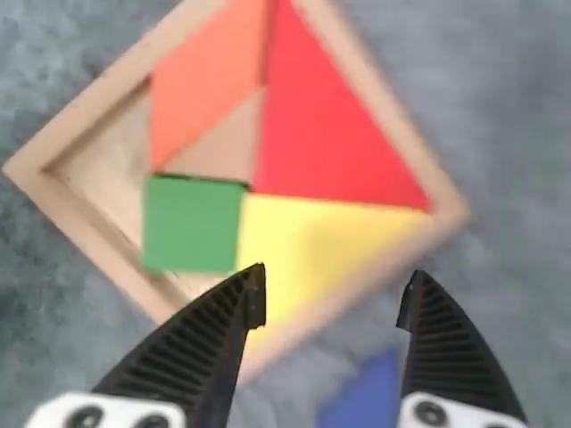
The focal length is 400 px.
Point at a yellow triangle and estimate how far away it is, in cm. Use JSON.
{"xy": [310, 242], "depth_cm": 15.5}
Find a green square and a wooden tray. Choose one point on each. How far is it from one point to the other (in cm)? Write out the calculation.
Green square: at (191, 216), depth ≈ 15.1 cm
Wooden tray: at (82, 169), depth ≈ 15.1 cm
Difference across the image ≈ 4.4 cm
Depth difference = 15.1 − 15.1 = 0.0 cm
Total distance = √(difference across the image² + depth difference²) = √(4.4² + 0.0²) = 4.4 cm
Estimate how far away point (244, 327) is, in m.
0.112
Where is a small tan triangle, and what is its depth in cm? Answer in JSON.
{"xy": [223, 153], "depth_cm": 14.3}
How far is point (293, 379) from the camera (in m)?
0.184
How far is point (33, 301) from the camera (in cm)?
17.2
